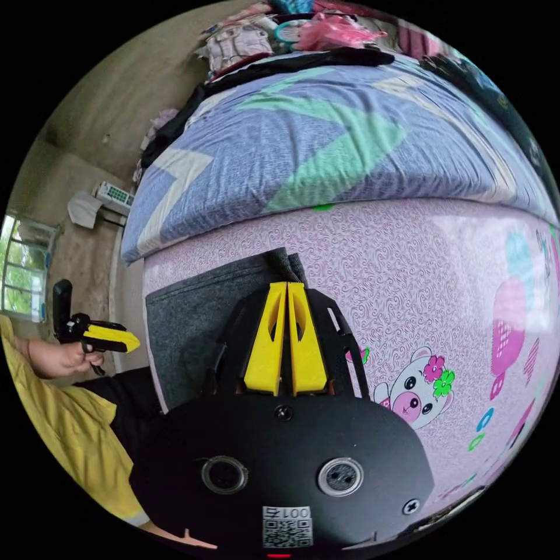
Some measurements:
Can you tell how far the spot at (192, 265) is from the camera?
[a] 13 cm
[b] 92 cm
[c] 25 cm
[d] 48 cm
c
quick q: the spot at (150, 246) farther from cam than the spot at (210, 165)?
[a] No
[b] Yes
b
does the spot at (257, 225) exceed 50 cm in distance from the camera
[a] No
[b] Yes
a
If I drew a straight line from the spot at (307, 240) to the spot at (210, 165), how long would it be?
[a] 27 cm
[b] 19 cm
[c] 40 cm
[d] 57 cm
b
